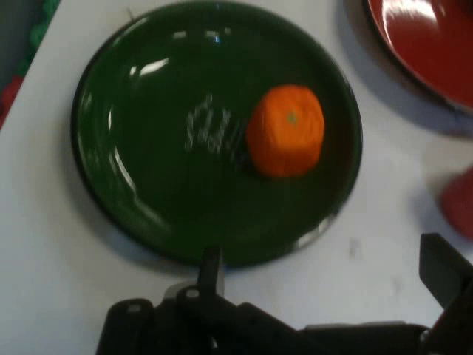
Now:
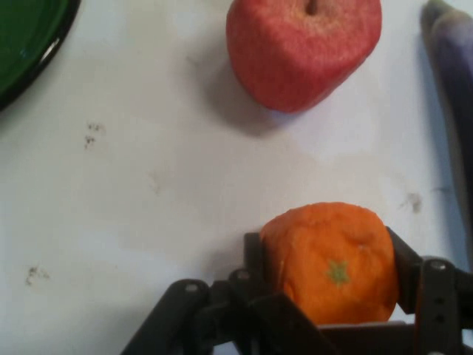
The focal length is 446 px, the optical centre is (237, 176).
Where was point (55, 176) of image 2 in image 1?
[333, 274]
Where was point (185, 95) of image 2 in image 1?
[409, 224]
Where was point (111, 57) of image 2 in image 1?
[361, 195]
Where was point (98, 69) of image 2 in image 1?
[354, 202]
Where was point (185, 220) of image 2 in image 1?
[416, 313]
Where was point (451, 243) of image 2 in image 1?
out of view
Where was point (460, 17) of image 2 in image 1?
out of view
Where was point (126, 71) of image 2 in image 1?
[371, 205]
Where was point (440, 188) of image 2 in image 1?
out of view
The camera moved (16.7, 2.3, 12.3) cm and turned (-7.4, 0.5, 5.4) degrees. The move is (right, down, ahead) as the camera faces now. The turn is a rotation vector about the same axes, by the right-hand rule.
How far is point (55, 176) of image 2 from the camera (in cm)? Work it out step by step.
Match in image 1: (333, 274)
Lens distortion: small
Without the rotation = (333, 274) rotated by (7.4, -0.5, -5.4) degrees = (333, 206)
Parallax in x = 333 - 55 = 278 px
Pixels from centre = 333 - 237 = 96 px
Depth = (focal length * move right - pixels from centre * move ahead) / parallax = (446 * 16.7 - 96 * 12.3) / 278 = (7448.2 - 1180.8) / 278 = 6267.4 / 278 = 22.5 cm
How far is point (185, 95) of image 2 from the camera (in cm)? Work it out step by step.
Match in image 1: (409, 224)
Lens distortion: small
Without the rotation = (409, 224) rotated by (7.4, -0.5, -5.4) degrees = (405, 150)
Parallax in x = 405 - 185 = 220 px
Pixels from centre = 405 - 237 = 168 px
Depth = (focal length * move right - pixels from centre * move ahead) / parallax = (446 * 16.7 - 168 * 12.3) / 220 = (7448.2 - 2066.4) / 220 = 5381.8 / 220 = 24.5 cm
